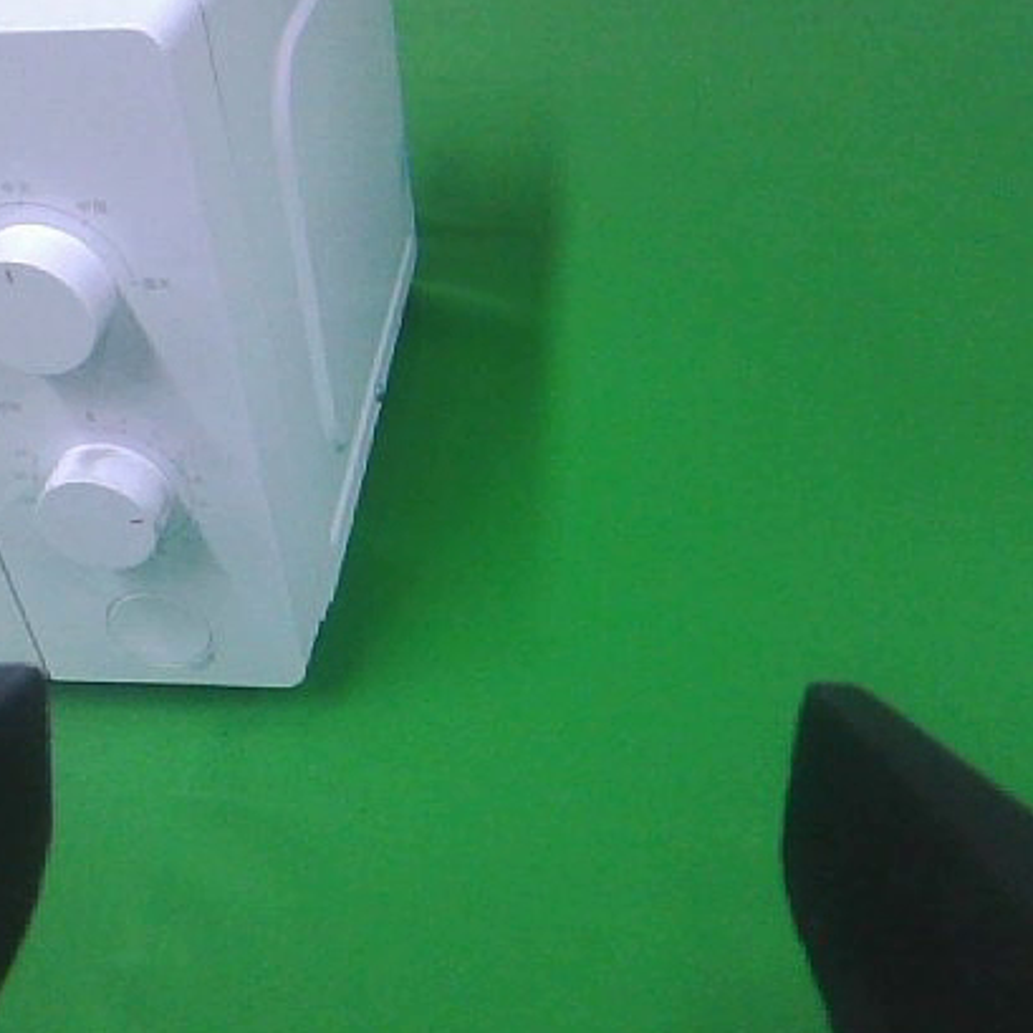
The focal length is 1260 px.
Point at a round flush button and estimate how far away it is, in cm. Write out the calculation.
Position in the image: (162, 632)
Edge pixels: (109, 607), (209, 657)
Apparent size = √((209 - 109)² + (657 - 607)²) = 112 px
Actual size ≈ 3.7 cm
Depth = focal length · actual size / apparent size = 1260 · 3.7 / 112 = 41.6 cm
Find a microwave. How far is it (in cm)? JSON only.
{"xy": [16, 200], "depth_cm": 31.4}
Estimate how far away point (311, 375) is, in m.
0.414
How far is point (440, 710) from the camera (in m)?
0.433
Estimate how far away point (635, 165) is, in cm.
67.9
